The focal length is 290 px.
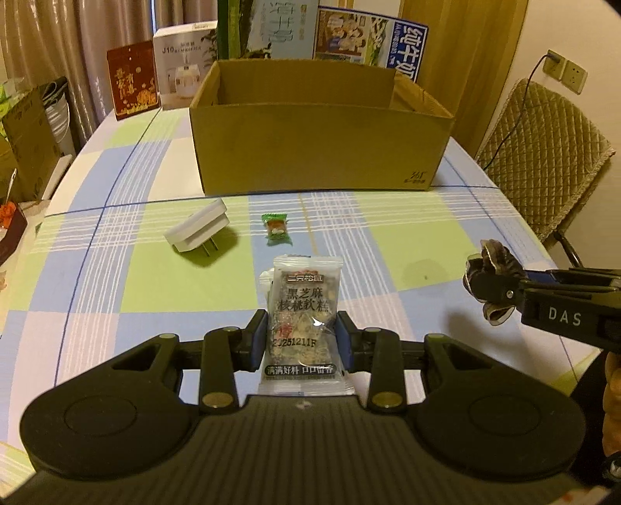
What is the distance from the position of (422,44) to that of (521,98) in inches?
17.10

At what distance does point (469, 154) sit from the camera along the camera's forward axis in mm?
1006

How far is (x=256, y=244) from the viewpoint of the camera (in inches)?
13.02

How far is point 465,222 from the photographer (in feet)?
1.272

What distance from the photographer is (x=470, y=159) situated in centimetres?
51.6

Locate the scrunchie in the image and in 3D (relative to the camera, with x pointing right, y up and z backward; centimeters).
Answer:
(496, 263), at (13.8, -1.3, -17.3)

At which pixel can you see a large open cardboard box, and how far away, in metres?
[317,151], 0.347 metres

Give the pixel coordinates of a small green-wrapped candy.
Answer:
(276, 230)

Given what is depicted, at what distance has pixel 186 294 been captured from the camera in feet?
0.914

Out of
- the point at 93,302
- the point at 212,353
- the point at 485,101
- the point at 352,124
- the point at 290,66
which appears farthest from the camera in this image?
the point at 485,101

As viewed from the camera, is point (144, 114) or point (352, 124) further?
point (144, 114)

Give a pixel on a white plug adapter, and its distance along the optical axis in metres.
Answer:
(197, 230), 0.272 metres

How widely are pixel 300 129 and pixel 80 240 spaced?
12.79 inches

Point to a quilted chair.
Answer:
[543, 154]

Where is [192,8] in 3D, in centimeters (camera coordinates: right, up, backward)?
(-53.9, 115.4, -97.3)

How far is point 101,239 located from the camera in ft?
1.027

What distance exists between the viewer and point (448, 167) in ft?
1.588

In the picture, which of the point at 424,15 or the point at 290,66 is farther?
the point at 424,15

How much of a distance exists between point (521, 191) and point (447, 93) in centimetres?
40.7

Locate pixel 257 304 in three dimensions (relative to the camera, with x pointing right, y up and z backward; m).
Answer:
(-0.045, -0.058, -0.280)

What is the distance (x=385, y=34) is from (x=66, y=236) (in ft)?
2.471

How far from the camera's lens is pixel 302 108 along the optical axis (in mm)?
298

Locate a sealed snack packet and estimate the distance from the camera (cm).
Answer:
(303, 323), 14.2 cm
